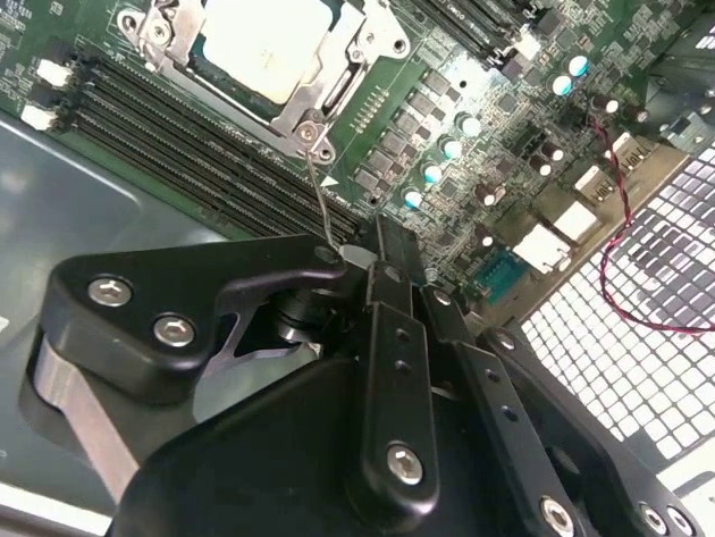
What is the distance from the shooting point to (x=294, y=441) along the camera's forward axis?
0.067 m

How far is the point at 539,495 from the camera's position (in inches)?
2.63

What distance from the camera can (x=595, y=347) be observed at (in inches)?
6.90

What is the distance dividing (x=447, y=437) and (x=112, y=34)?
0.202m

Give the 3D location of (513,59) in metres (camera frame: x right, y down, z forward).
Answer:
(0.062, -0.083, 0.177)

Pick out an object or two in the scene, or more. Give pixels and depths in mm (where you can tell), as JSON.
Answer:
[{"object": "cpu", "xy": [270, 35], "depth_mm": 179}, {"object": "bracket", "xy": [320, 105], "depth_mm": 194}, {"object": "thin wire lever", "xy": [318, 194]}]

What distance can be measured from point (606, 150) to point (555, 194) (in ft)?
0.093

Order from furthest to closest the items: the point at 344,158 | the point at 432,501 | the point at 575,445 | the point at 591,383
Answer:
the point at 344,158
the point at 591,383
the point at 575,445
the point at 432,501

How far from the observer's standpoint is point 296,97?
19.1cm

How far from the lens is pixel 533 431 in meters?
0.082

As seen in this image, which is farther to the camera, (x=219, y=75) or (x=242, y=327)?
(x=219, y=75)

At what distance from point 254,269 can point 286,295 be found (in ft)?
0.047

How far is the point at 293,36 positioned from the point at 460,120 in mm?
82

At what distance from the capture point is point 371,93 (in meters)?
0.199

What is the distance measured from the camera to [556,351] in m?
0.191

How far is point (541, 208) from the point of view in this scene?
216 mm

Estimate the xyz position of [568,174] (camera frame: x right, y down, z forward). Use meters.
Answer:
(0.102, -0.046, 0.216)

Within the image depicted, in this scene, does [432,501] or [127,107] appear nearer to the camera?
[432,501]
